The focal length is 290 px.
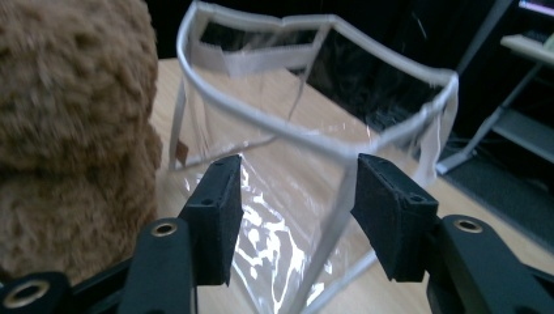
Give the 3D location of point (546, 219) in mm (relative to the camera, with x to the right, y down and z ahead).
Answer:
(1441, 333, 1507)

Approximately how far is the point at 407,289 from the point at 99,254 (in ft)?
0.992

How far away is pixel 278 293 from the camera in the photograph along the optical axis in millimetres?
276

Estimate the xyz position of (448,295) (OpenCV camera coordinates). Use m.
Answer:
(0.039, 0.032, 0.064)

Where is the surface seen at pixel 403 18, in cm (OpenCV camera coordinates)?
(80.1, -87.1, 178.6)

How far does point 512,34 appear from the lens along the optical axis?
5.583 ft

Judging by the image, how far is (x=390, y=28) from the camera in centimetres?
182.4

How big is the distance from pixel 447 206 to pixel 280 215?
0.853 ft

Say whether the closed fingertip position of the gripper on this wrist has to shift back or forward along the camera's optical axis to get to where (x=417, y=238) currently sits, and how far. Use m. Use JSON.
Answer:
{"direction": "back", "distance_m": 0.040}

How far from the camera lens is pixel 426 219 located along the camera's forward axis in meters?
0.070

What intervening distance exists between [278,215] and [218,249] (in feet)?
0.904

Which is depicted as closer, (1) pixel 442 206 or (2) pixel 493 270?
(2) pixel 493 270

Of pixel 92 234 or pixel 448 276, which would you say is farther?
pixel 92 234

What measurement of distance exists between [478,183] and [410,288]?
1.671 m

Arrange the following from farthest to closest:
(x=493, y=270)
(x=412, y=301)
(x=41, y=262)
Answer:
(x=412, y=301)
(x=41, y=262)
(x=493, y=270)

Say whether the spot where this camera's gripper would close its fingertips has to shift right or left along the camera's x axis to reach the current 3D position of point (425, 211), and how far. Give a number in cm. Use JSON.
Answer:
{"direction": "right", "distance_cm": 2.8}

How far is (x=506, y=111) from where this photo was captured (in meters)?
1.687

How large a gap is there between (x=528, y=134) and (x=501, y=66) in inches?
17.47

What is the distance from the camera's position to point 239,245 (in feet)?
0.999

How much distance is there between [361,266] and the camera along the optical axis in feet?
1.037

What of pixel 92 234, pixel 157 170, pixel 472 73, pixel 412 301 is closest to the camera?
pixel 92 234

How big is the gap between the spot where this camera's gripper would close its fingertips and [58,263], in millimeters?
207

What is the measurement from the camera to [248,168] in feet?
1.276

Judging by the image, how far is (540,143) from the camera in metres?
1.560

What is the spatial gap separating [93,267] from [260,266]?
148mm

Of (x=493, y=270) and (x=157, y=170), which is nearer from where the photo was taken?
(x=493, y=270)

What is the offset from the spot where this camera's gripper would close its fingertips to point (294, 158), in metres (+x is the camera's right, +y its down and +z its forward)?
(0.018, -0.003, 0.304)
